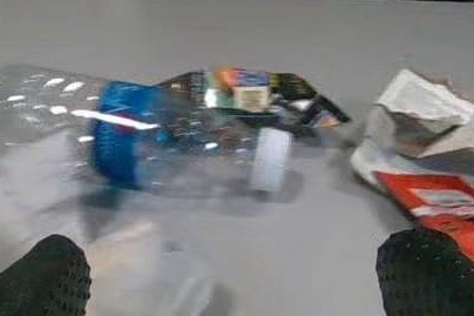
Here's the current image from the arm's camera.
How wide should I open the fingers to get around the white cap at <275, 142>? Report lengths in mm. 15 mm
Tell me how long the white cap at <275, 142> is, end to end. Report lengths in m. Roughly 0.029 m at its longest.
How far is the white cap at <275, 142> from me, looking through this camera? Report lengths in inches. It's roughly 8.6 in from the lens.
